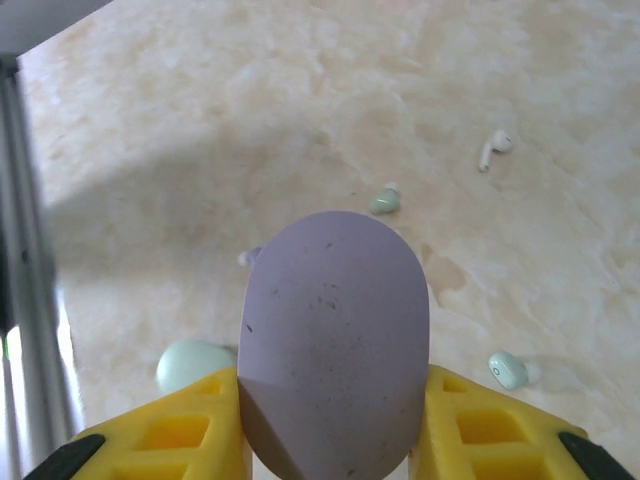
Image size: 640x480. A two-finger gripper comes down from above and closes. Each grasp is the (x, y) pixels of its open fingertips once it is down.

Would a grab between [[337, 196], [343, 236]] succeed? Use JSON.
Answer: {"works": false, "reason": "misses"}

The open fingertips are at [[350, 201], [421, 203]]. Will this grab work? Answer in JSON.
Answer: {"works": true}

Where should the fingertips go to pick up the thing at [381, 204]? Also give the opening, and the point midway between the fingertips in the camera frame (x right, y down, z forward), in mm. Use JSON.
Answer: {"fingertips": [[379, 185], [389, 226]], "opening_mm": 35, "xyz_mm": [46, -26, 292]}

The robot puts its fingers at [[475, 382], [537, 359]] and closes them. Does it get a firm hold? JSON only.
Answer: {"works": true}

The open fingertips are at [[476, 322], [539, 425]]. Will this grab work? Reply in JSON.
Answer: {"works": true}

